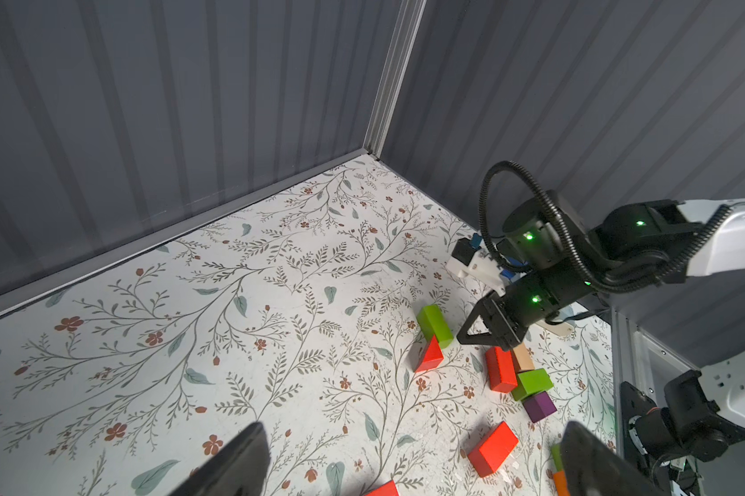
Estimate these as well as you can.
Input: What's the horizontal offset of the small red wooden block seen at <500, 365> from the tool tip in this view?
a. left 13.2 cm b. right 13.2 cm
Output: b
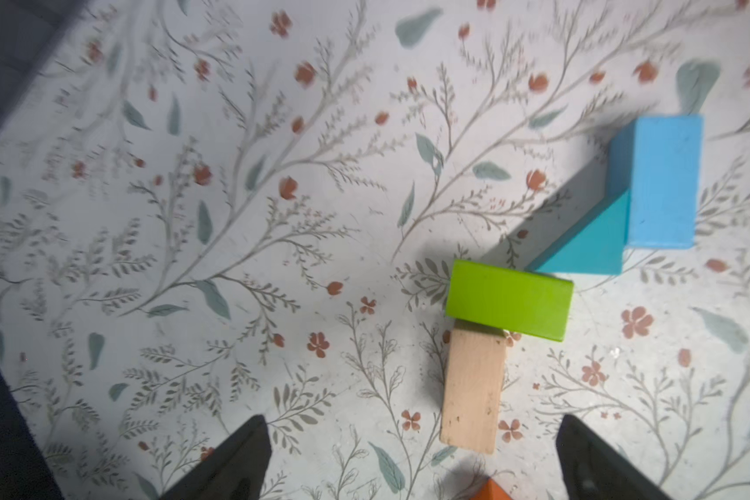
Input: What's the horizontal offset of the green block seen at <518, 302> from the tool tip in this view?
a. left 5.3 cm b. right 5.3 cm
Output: b
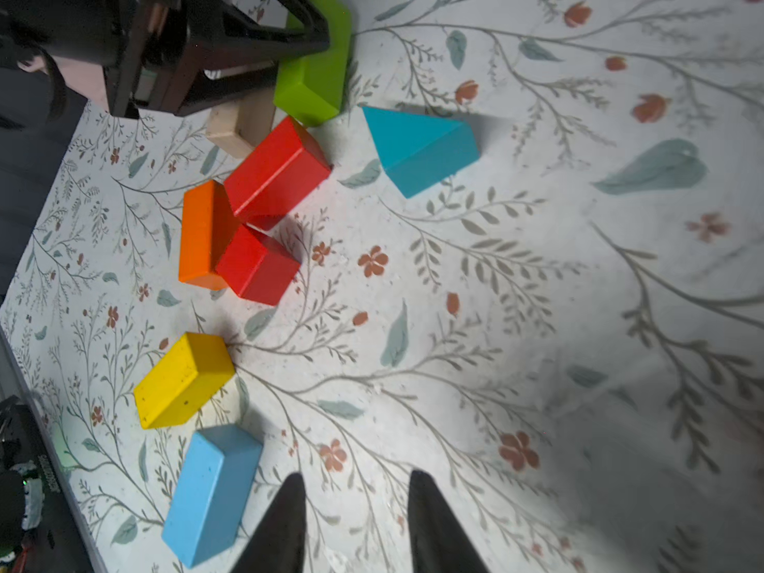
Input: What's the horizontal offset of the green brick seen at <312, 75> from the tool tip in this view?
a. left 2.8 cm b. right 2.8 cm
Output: a
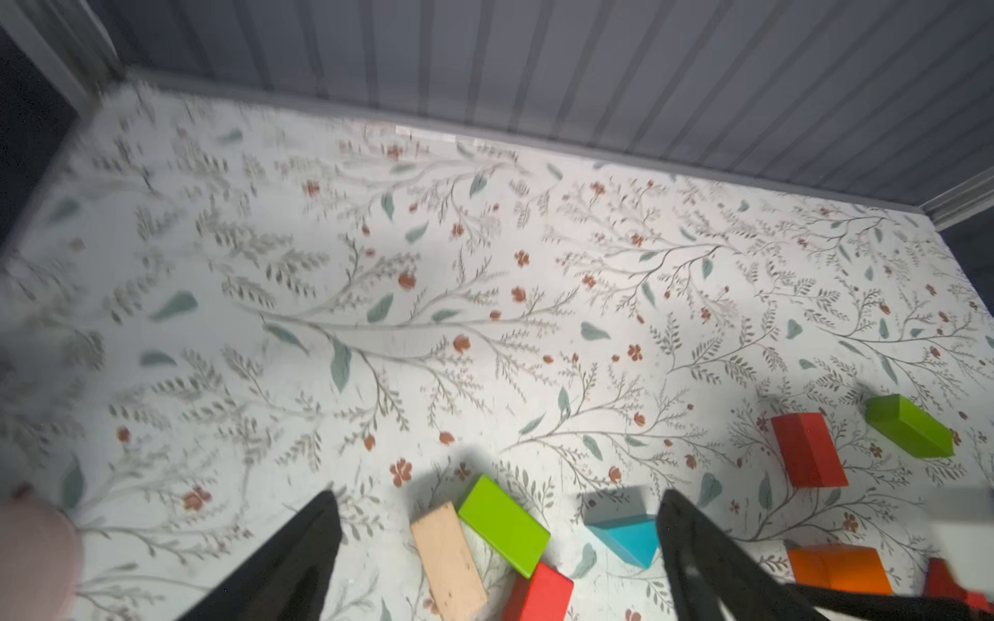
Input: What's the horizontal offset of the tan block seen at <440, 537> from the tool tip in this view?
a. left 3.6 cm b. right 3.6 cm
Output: a
